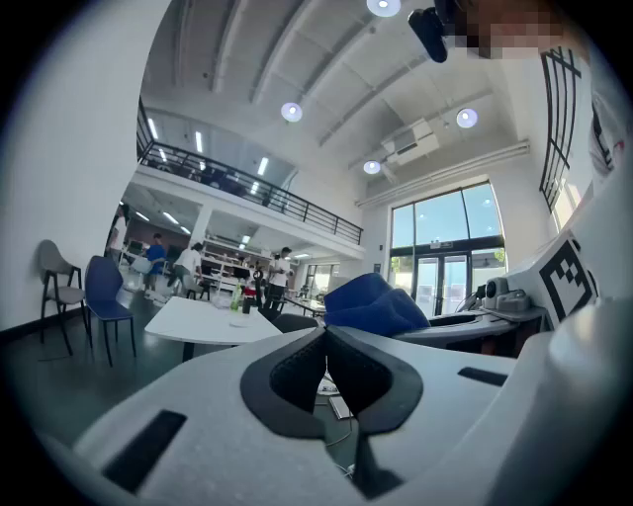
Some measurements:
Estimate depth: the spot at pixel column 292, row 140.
approx. 445.7 cm
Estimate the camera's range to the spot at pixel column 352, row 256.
approx. 551.1 cm
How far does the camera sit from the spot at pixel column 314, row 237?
approx. 464.3 cm
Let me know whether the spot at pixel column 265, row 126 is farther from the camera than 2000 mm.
yes
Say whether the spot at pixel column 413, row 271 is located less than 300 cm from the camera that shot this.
no
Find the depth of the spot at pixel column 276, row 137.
approx. 416.7 cm
